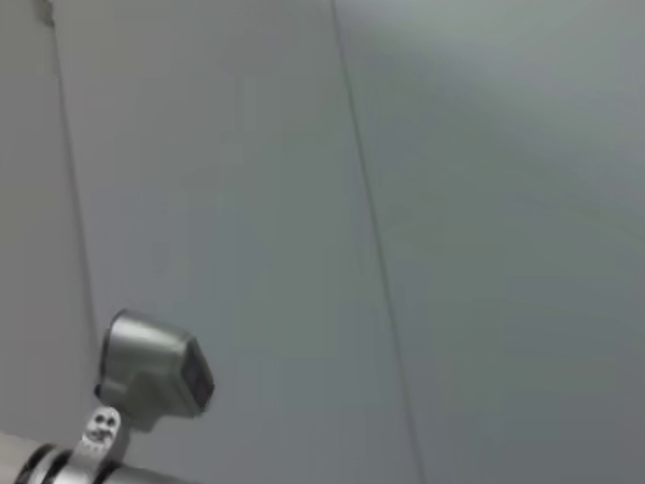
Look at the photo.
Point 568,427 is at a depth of 68.5 centimeters.
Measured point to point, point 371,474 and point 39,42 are 62.1 centimeters apart.
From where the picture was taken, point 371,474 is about 81.6 centimeters away.
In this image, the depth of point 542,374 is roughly 70.4 centimeters.
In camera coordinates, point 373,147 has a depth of 84.1 centimeters.
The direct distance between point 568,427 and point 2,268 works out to 59.8 centimeters.
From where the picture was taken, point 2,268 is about 104.5 centimeters away.
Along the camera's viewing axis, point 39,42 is 116.3 centimeters out.
